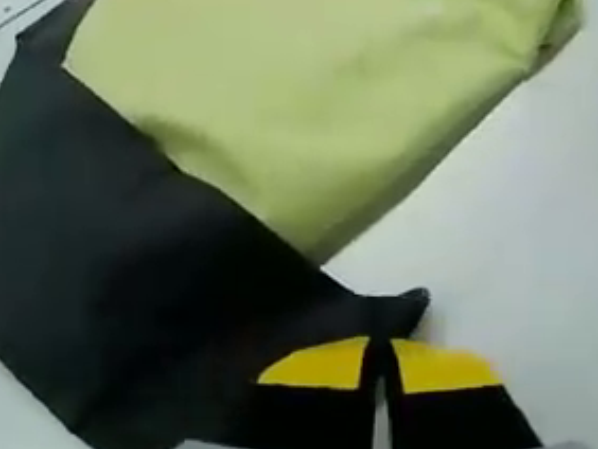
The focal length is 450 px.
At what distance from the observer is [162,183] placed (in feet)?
0.516

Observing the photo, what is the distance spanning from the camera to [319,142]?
165 mm

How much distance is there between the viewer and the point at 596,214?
150 millimetres

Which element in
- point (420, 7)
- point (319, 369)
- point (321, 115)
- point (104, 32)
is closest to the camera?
point (319, 369)

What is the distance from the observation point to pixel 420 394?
3.43 inches

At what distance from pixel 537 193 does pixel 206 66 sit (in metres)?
0.162

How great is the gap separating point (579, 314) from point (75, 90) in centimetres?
24.1

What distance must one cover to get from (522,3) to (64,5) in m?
0.345

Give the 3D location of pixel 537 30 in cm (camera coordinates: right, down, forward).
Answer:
(13.1, -10.6, 20.5)

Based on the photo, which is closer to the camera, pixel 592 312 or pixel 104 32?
pixel 592 312

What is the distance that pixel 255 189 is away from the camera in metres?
0.153

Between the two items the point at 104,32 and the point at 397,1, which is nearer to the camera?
the point at 397,1

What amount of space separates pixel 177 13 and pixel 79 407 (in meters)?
0.235

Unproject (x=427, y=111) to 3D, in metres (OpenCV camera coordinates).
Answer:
(0.053, -0.047, 0.178)

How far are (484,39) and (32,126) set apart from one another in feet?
0.798

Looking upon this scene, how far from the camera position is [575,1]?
219 mm

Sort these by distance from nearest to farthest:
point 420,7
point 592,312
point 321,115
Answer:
point 592,312 → point 321,115 → point 420,7

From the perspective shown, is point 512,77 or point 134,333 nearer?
point 134,333

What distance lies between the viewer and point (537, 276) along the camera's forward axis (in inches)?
5.58

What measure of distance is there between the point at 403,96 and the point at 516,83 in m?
0.067

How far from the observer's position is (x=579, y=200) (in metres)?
0.155

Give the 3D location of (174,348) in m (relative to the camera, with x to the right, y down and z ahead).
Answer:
(-0.040, 0.040, 0.136)

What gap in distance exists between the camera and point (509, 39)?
20.7 centimetres
